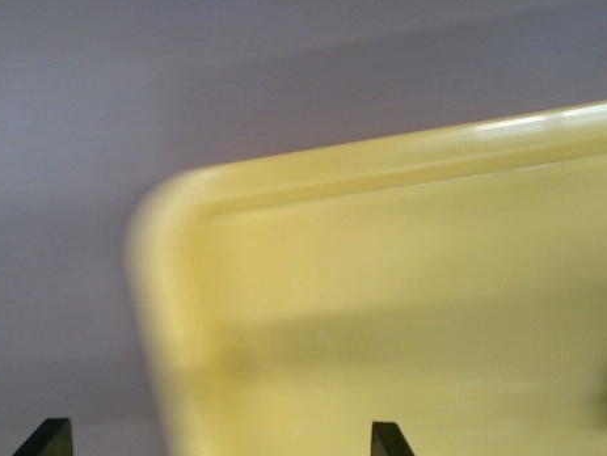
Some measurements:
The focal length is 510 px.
The camera is separated from the yellow tray at (426,324) by 9.8 inches.
The estimated depth of the surface at (157,288) from the camera is 8.7 inches.
The distance separating the surface at (157,288) and the yellow tray at (426,324) is roughly 5.1 inches.
In this image, the depth of the surface at (519,127) is roughly 8.4 inches.
